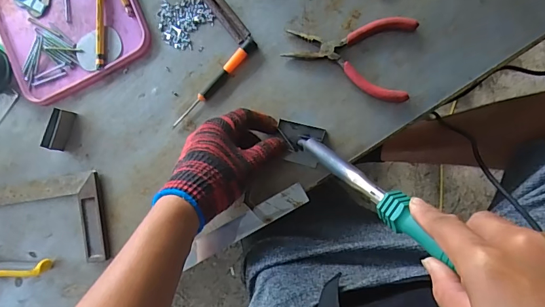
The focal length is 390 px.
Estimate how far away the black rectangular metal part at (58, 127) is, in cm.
49.6
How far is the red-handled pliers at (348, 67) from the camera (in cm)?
45.4
